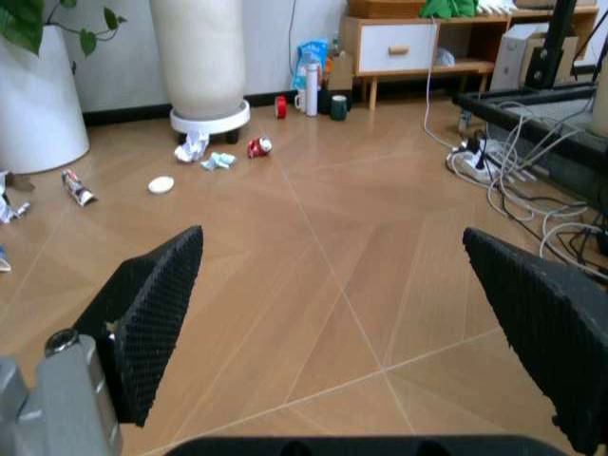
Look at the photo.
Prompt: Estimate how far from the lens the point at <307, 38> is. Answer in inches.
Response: About 73.8 in

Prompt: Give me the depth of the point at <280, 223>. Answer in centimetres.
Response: About 99.7 cm

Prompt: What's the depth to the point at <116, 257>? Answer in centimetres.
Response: About 87.7 cm

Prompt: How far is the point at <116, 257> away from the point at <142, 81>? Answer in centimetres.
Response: About 116.3 cm

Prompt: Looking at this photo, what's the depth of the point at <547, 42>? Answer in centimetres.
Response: About 149.1 cm

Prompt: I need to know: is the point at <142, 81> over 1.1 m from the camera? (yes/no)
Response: Yes

